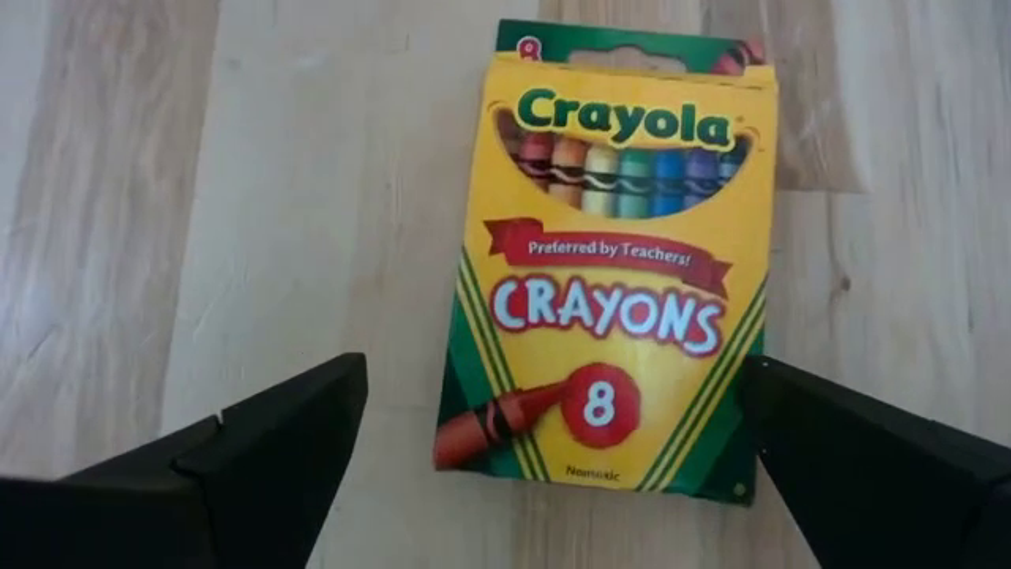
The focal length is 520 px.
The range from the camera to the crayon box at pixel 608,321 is 11.2 centimetres.
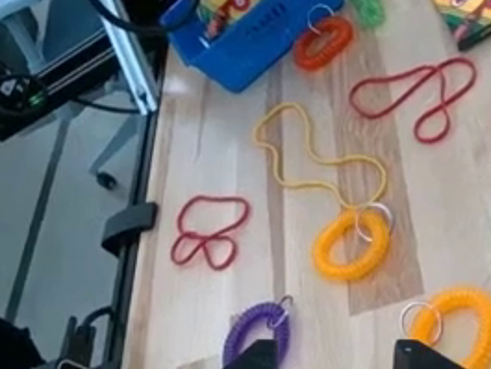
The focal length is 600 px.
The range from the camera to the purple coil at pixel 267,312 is 38.3 centimetres.
